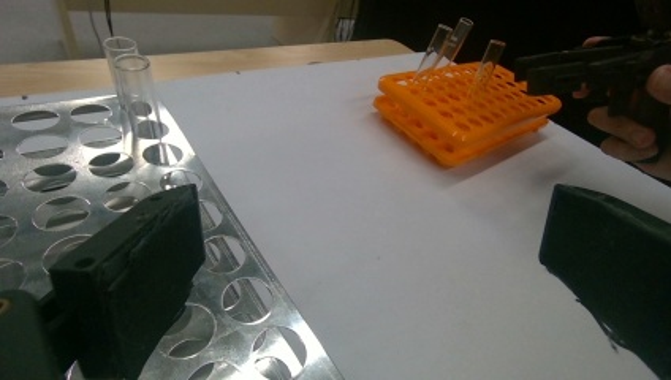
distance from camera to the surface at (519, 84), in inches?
18.2 in

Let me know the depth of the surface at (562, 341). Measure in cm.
23.5 cm

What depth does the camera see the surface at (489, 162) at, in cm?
39.0 cm

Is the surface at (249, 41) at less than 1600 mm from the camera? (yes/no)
no

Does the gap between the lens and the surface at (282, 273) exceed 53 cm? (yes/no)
no

